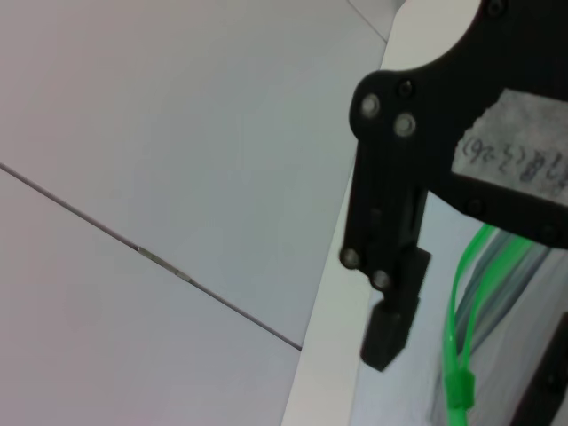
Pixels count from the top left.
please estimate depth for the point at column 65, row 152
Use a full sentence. From the lens, the point at column 65, row 152 is about 35.7 cm away.
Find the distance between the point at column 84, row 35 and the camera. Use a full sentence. Seen from the camera, the point at column 84, row 35 lies at a depth of 38.2 cm.
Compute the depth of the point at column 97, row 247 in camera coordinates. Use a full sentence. From the lens, the point at column 97, row 247 is about 35.9 cm away.
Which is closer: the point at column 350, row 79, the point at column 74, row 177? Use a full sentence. Of the point at column 350, row 79 and the point at column 74, row 177, the lower depth value goes to the point at column 74, row 177.
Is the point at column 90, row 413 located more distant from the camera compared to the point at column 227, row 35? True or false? false
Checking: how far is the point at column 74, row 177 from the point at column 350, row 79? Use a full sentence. The actual distance between the point at column 74, row 177 and the point at column 350, row 79 is close to 36.4 cm.
